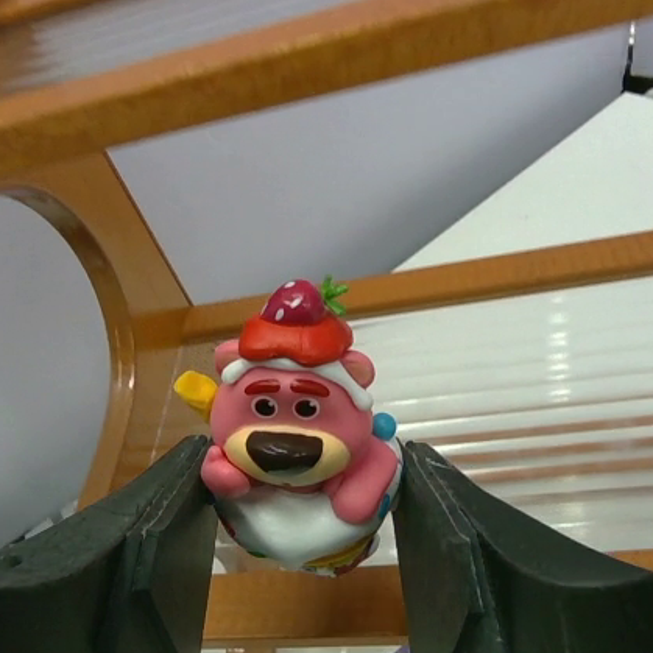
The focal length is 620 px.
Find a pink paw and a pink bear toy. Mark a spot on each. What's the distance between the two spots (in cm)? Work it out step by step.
Pink paw: at (226, 480), depth ≈ 11.0 cm
Pink bear toy: at (303, 465), depth ≈ 10.5 cm
Offset across the image ≈ 1.4 cm
Depth offset = 11.0 − 10.5 = 0.5 cm
Total distance = √(offset across the image² + depth offset²) = √(1.4² + 0.5²) = 1.5 cm
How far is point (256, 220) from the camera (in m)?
0.443
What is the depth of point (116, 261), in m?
0.221
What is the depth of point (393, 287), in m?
0.247
